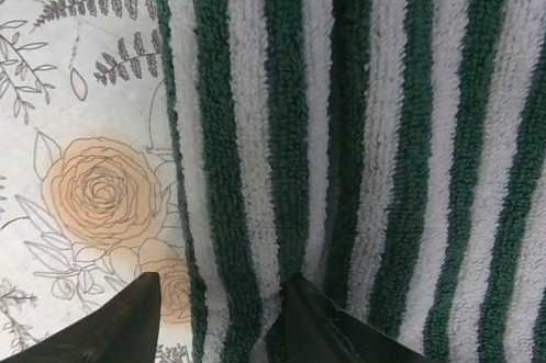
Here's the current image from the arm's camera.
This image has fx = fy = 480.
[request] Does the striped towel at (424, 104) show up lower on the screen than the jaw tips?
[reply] no
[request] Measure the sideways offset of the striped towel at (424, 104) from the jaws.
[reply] right by 4.9 centimetres
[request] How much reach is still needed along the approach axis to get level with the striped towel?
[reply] roughly 1.3 centimetres
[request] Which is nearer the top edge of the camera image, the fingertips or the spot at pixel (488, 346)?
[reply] the fingertips
